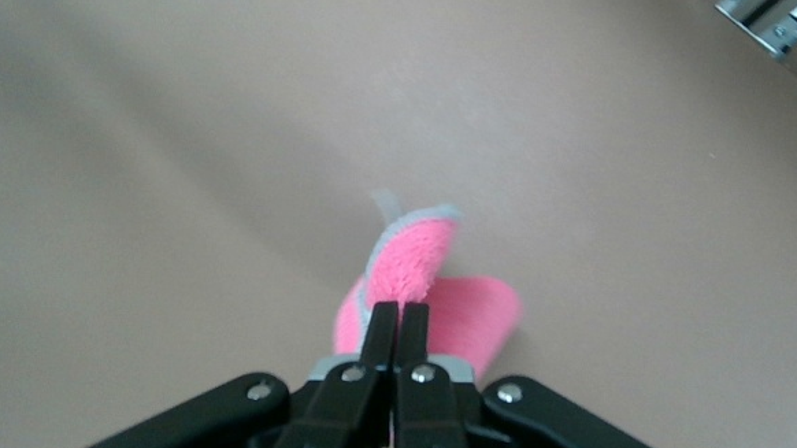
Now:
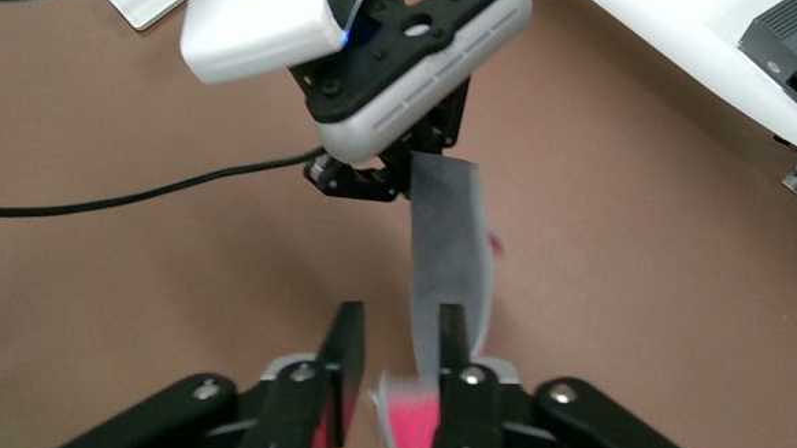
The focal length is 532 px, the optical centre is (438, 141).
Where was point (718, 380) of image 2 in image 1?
[637, 226]
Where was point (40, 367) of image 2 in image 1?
out of view
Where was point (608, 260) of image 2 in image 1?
[522, 110]
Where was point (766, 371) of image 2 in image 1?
[687, 213]
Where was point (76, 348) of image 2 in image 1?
out of view
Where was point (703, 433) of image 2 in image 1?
[619, 281]
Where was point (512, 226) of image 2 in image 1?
[413, 81]
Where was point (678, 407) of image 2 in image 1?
[595, 258]
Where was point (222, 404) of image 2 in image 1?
on the gripper
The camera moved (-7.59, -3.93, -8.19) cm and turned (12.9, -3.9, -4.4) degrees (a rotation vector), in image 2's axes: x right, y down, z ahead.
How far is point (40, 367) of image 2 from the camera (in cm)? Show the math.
Match in image 1: out of view, so can't triangulate
Depth by eye ~ 60.8 cm
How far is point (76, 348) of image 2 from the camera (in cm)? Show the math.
Match in image 1: out of view, so can't triangulate
Depth by eye ~ 61.3 cm
